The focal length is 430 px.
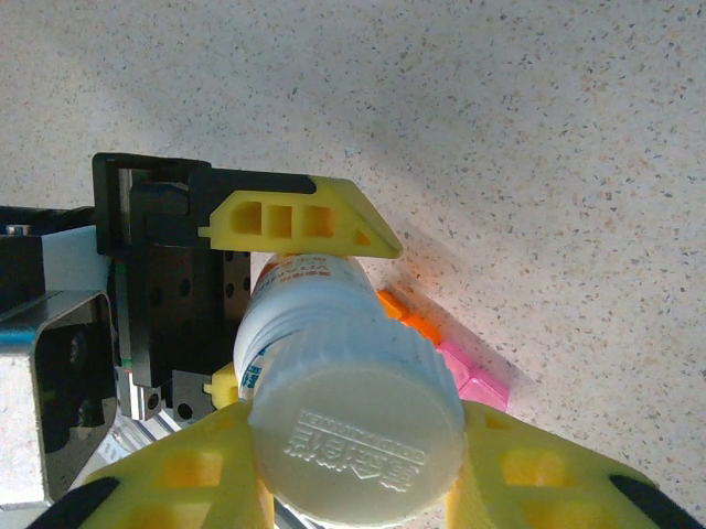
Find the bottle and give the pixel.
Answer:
[303,320]

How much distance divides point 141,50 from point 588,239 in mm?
391

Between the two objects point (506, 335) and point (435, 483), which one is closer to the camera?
point (435, 483)

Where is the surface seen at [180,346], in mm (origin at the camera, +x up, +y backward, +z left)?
(-29, -162, 65)

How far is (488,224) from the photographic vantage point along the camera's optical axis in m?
0.28

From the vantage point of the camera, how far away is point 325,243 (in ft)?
0.46

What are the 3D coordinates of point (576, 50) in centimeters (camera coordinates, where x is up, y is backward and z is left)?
(12.3, -24.0, -12.5)

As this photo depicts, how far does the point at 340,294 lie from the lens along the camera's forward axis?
0.11 metres

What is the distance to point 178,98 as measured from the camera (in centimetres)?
36.8

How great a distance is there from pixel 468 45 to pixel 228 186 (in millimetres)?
202

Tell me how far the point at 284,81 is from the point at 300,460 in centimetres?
30.3

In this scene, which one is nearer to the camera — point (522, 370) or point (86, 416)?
point (86, 416)

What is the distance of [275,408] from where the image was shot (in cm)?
7.6

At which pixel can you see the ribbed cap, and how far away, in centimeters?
[359,442], 7.8 centimeters

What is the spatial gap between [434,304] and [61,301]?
234 millimetres

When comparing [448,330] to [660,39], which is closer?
[660,39]

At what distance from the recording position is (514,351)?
0.924ft

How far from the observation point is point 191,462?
70mm

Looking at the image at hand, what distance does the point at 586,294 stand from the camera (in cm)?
25.8
